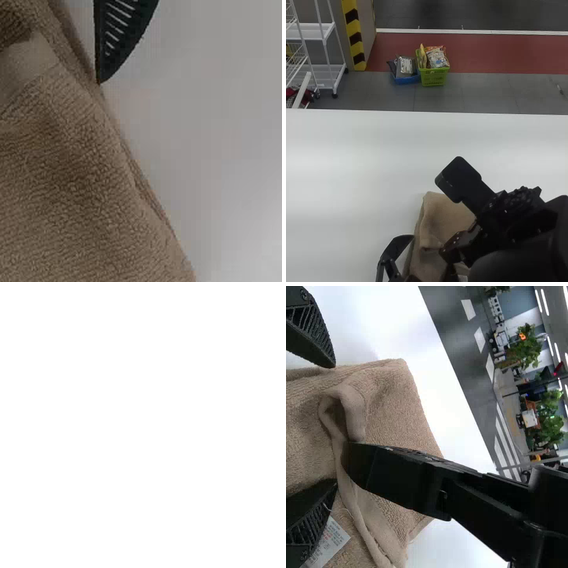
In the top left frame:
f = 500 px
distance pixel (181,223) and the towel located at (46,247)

Somewhere around 8.0 centimetres.

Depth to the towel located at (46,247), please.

Maybe 23.8 centimetres.

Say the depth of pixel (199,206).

The depth is 28.5 centimetres.

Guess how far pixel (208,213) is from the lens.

It's about 28.7 centimetres away.

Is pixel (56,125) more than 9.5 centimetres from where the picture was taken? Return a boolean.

true

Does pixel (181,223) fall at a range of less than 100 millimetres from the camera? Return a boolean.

false

